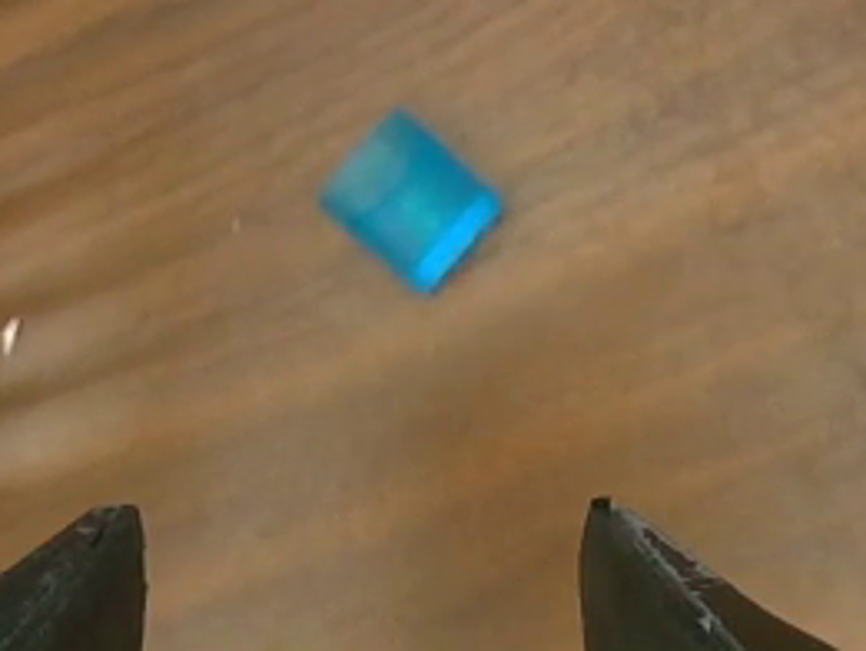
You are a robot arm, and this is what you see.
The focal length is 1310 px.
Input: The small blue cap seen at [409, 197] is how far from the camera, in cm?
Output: 26.6
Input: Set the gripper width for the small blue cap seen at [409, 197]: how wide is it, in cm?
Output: 3.2
